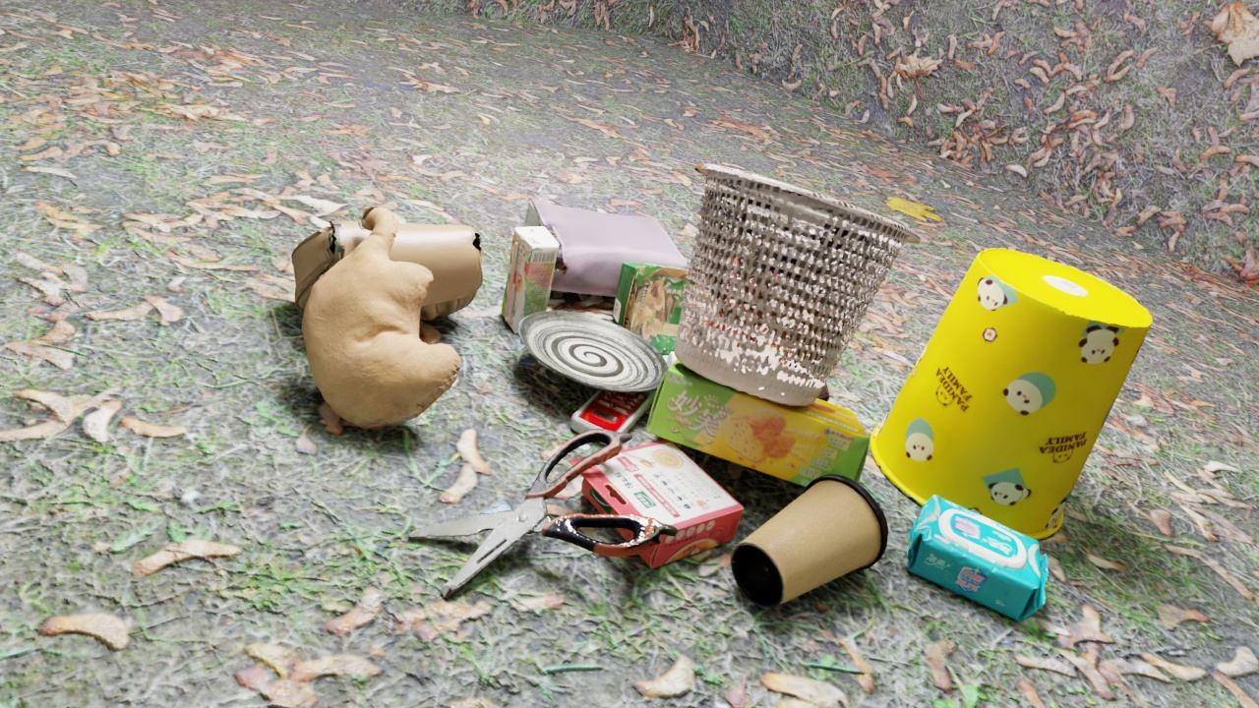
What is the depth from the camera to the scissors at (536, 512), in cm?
75.9
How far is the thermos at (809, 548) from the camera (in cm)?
80.5
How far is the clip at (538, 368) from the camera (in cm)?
102.6
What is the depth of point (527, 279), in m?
1.07
